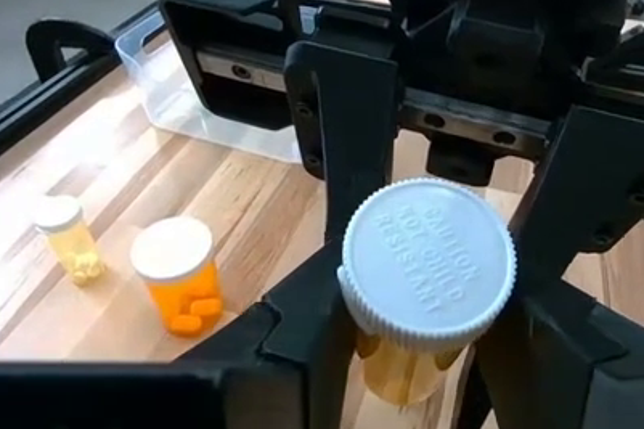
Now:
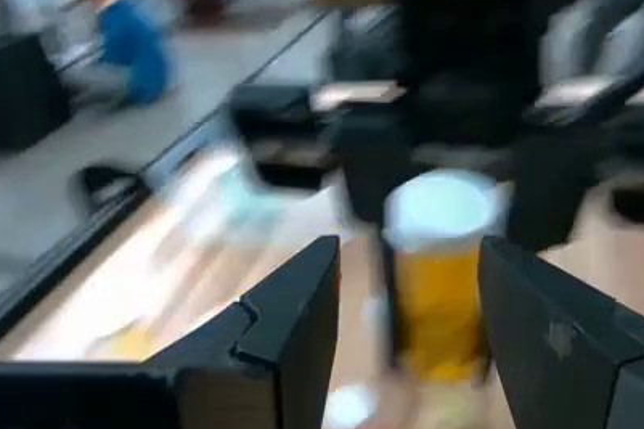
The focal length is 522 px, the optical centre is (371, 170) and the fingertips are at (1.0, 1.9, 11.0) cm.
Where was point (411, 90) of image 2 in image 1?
[416, 15]
